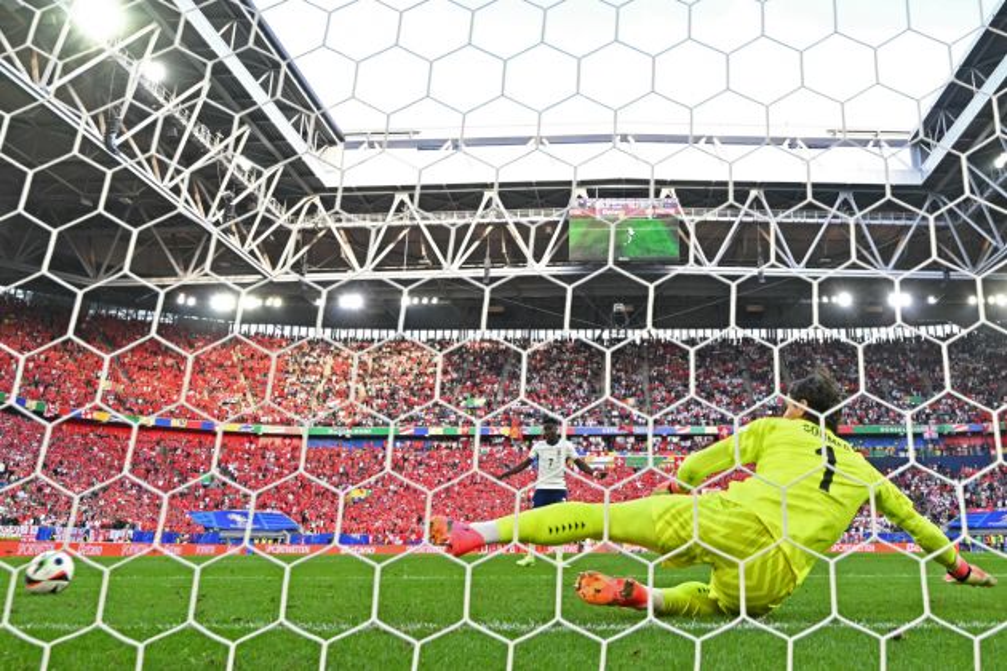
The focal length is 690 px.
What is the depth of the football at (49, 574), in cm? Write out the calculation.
Endpoints: (24, 571), (74, 571)
True size: about 25.9 cm
Apparent size = 74 - 24 = 50 px
Depth = focal length * true size / apparent size = 690 * 25.9 / 50 = 357.4 cm
